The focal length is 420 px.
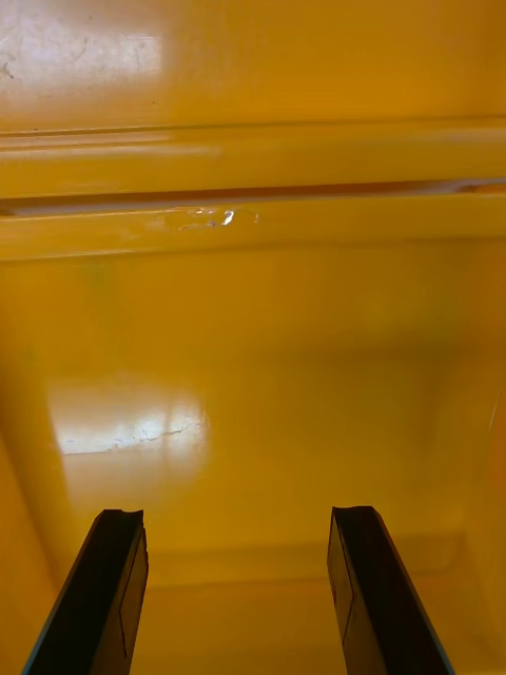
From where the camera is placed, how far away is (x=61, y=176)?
0.421 ft

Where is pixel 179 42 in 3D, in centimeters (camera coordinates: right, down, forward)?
(-2.6, -11.7, 16.8)

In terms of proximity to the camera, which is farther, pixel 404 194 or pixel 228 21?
pixel 228 21

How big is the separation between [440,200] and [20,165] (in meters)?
0.133

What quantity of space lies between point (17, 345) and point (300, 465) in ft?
0.598

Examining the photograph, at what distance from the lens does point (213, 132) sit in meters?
0.181

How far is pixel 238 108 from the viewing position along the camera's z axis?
0.179 m

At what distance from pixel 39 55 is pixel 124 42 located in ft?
0.117

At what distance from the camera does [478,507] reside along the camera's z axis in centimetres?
28.1

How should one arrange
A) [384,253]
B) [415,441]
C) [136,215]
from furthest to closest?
[415,441] → [384,253] → [136,215]

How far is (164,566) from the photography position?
11.82 inches

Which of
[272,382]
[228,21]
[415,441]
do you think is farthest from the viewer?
[415,441]

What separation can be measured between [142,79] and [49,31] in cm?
4.0

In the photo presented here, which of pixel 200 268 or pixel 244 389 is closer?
pixel 200 268

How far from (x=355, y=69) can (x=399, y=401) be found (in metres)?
0.175

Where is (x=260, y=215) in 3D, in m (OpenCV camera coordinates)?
(0.006, -0.036, 0.135)

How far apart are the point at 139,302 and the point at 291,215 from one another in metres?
0.108

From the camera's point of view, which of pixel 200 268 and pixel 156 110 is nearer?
pixel 156 110

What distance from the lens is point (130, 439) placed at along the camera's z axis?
251 millimetres

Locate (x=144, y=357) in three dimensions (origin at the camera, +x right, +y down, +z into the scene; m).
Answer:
(-0.054, 0.016, 0.228)

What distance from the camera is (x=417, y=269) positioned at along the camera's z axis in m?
0.212

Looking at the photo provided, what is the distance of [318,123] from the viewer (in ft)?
0.596

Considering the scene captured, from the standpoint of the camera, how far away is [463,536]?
296mm
